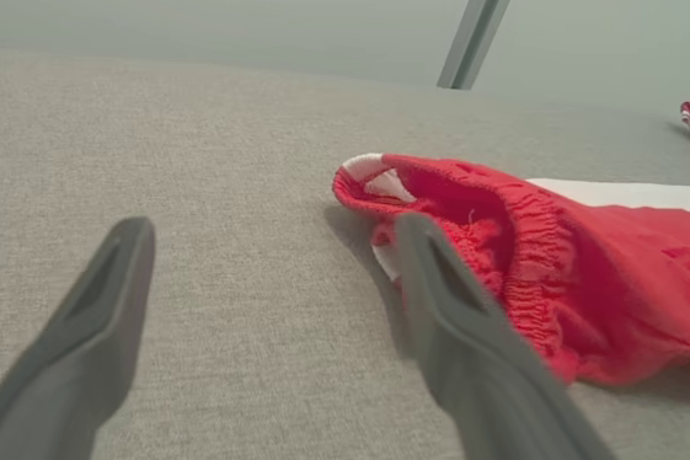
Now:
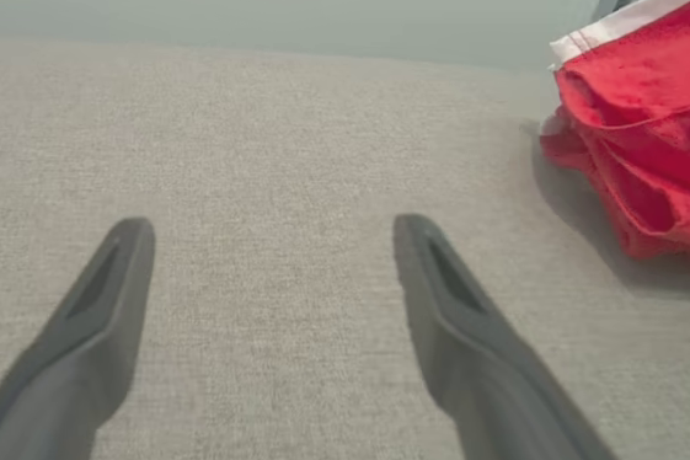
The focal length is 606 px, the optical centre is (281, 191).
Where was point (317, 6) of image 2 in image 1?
[192, 14]
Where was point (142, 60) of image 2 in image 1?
out of view
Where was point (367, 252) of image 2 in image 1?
[197, 270]
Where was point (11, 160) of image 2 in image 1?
out of view
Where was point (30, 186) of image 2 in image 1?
out of view
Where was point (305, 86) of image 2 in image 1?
[158, 98]
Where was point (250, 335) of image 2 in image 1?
hidden
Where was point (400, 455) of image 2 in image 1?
out of view
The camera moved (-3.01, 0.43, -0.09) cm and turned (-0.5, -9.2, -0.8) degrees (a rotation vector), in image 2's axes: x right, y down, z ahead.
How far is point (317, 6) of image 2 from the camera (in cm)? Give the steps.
Same point in image 1: (192, 14)
Lens distortion: small
Corrected for the turn = (192, 14) rotated by (0.5, 9.2, 0.8) degrees = (292, 10)
Shift in x = 292 - 317 = -25 px
Pixels from centre = 292 - 281 = 11 px
Depth = (focal length * move right - pixels from centre * move ahead) / shift = (606 * (-3.01) - 11 * (-0.09)) / (-25) = (-1824.06 - (-0.99)) / (-25) = -1823.07 / (-25) = 72.9 cm
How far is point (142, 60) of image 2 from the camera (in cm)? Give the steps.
Same point in image 1: out of view, so can't triangulate
Estimated depth ~ 39.8 cm
